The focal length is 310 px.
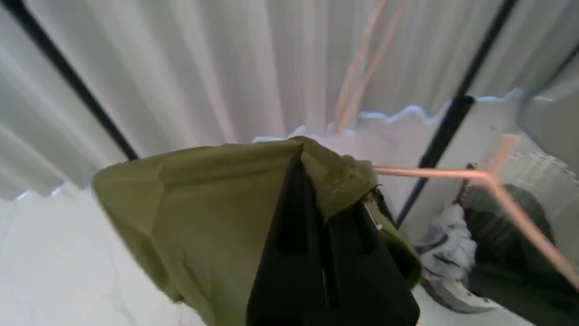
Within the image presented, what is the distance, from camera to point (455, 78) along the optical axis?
4.696 feet

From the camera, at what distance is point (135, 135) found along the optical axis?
4.400 ft

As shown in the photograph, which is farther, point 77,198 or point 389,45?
point 77,198

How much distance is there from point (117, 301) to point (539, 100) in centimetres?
205.8

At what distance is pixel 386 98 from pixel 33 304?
1762mm

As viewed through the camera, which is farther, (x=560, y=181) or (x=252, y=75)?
(x=252, y=75)

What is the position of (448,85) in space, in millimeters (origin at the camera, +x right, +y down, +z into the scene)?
(762, -369, 1458)

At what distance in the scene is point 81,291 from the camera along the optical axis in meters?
1.20

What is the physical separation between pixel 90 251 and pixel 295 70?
1.17 metres

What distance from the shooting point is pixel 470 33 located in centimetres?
123.1

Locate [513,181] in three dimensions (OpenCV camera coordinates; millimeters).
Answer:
(753, 62, 1020)

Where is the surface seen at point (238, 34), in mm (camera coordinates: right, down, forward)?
(-182, -464, 1105)

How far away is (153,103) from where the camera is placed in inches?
50.46

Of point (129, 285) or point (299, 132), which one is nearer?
point (129, 285)

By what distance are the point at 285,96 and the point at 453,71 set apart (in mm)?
767

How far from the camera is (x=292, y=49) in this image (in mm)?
1189

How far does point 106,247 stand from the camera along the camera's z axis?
4.270ft

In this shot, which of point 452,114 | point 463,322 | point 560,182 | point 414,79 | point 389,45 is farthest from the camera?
point 414,79

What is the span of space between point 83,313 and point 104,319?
9.5cm

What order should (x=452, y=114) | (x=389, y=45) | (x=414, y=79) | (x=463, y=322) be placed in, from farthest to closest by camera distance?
(x=414, y=79), (x=389, y=45), (x=463, y=322), (x=452, y=114)

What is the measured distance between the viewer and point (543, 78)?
5.051 feet

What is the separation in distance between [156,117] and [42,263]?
0.79 metres

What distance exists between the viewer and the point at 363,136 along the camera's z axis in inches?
61.46
